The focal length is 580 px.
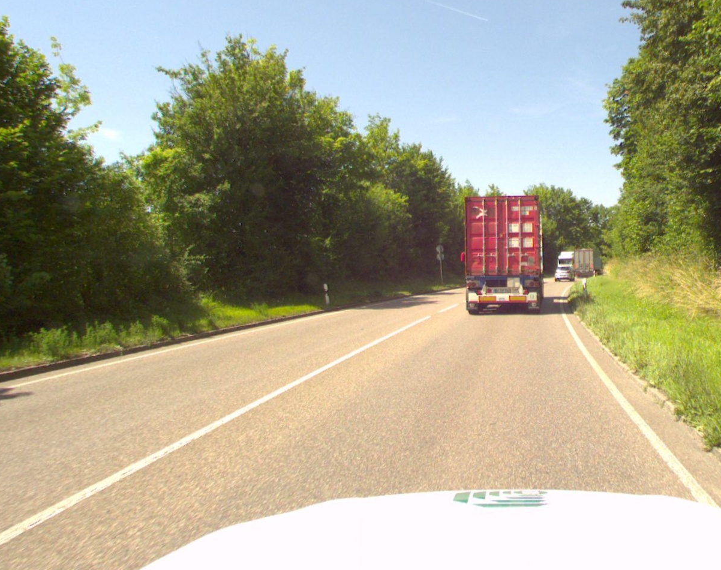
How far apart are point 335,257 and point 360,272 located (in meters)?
4.96

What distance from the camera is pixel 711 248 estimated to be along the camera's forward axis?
46.1 ft

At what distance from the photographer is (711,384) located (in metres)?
5.16

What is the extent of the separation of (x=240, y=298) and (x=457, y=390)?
18.1 meters

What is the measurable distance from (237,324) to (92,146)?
6.13 m

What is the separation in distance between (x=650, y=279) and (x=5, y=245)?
18.1m

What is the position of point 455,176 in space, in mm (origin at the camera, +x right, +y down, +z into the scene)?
(10615, -11688, 62234)

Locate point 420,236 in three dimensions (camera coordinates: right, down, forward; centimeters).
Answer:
(556, -417, 5102)

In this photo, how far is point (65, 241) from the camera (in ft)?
49.7

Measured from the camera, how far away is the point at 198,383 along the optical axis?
27.4ft

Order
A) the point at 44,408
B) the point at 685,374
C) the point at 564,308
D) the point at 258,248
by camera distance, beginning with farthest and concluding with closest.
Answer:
the point at 258,248, the point at 564,308, the point at 44,408, the point at 685,374

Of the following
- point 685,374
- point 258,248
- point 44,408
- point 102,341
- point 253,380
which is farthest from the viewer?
point 258,248

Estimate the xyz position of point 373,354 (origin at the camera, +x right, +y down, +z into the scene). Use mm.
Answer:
(311, 1143, 9953)

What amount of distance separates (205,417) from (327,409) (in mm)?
1168

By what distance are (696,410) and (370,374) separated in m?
4.42

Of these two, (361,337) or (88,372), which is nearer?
(88,372)

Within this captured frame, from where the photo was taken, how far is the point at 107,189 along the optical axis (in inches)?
763

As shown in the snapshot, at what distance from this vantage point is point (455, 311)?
18.5 m

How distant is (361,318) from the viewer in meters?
16.9

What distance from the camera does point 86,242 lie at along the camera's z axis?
1605cm

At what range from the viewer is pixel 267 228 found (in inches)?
1031

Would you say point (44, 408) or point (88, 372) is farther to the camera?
point (88, 372)

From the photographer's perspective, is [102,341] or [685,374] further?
[102,341]
